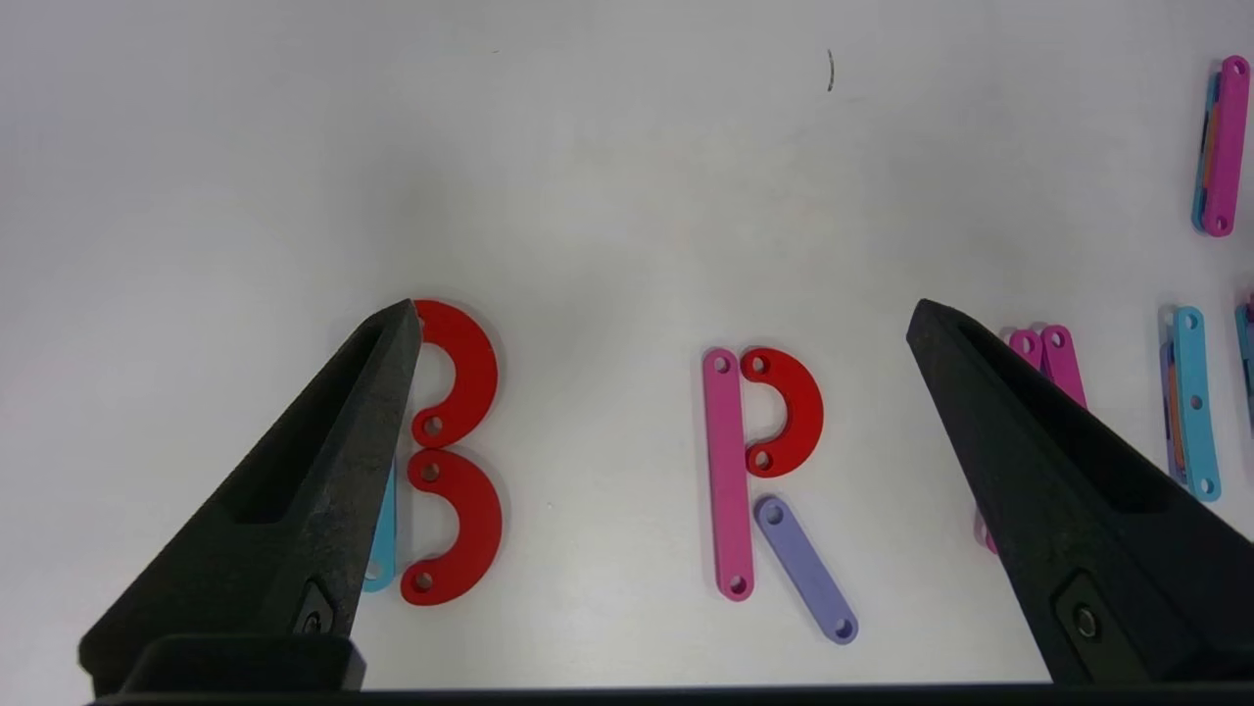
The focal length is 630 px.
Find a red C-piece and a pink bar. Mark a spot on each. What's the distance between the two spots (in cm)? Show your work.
Red C-piece: pixel (777, 454), depth ≈ 33.8 cm
Pink bar: pixel (720, 369), depth ≈ 34.0 cm
Offset in the image plane ≈ 5.5 cm
Depth offset = 34.0 - 33.8 = 0.2 cm
Distance = √(offset in the image plane² + depth offset²) = √(5.5² + 0.2²) = 5.5 cm
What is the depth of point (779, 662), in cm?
33.0
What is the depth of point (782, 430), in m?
0.344
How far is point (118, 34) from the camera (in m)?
0.309
